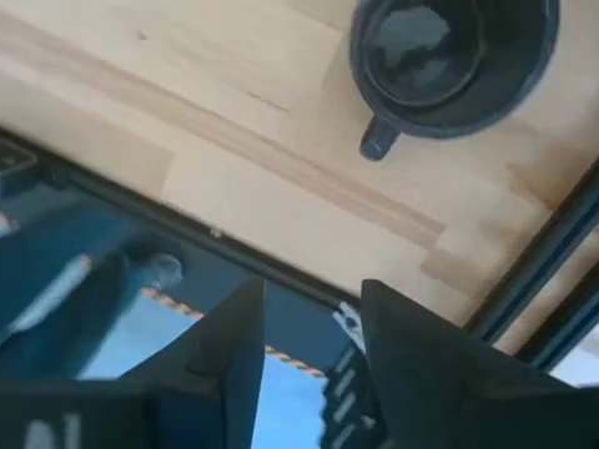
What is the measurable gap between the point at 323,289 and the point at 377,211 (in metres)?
0.088

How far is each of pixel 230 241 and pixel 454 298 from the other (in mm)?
208

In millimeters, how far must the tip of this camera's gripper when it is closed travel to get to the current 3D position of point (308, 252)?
254

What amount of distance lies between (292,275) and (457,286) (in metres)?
0.146

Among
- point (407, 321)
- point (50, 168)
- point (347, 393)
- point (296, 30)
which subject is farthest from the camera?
point (347, 393)

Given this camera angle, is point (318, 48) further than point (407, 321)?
Yes

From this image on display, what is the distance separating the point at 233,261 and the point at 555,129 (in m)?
0.278

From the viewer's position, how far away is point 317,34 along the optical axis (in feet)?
0.974

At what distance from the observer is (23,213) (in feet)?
1.202

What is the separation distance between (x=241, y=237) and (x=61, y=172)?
0.169 metres

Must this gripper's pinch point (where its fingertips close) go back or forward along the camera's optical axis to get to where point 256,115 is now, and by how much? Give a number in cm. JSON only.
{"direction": "forward", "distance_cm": 21.2}

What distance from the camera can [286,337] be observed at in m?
0.393

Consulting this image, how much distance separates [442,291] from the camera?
0.367m

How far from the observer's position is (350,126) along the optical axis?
320 millimetres

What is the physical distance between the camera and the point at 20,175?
0.322m

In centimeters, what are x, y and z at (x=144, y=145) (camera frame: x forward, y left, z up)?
(33.8, 13.2, 6.7)

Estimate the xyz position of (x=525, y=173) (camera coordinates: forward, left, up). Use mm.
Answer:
(323, -176, 39)

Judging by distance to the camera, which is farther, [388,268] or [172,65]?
[388,268]

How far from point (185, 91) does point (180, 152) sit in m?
0.050

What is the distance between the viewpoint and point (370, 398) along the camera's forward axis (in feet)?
1.345

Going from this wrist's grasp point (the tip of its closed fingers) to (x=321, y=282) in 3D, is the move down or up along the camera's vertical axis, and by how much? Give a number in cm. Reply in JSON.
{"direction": "down", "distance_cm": 3.5}

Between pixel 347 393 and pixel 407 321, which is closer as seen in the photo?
pixel 407 321

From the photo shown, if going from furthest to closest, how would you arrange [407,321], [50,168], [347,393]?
1. [347,393]
2. [50,168]
3. [407,321]

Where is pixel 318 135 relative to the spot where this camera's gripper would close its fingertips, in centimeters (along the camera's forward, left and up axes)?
(21.5, -1.0, 8.9)

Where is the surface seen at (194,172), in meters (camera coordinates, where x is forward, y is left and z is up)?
(0.344, 0.091, 0.044)

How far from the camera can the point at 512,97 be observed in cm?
22.3

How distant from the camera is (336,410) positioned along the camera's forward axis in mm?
426
